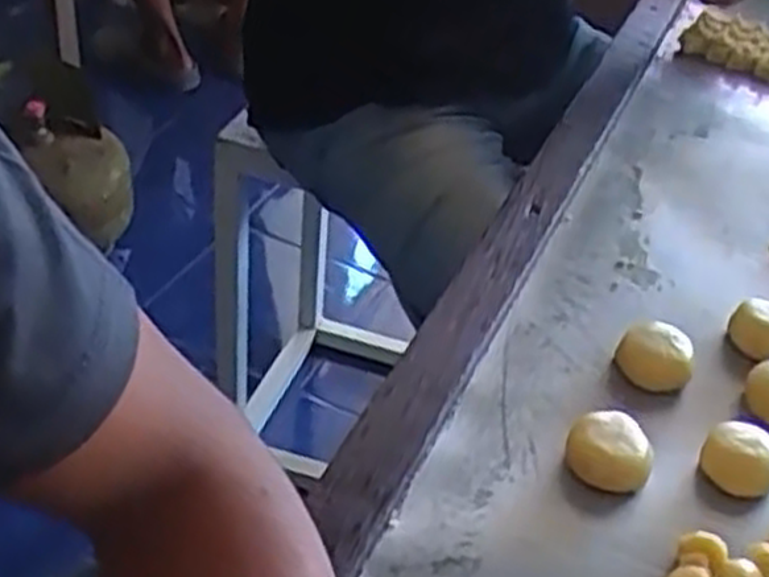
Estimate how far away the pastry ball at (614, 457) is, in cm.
48.9
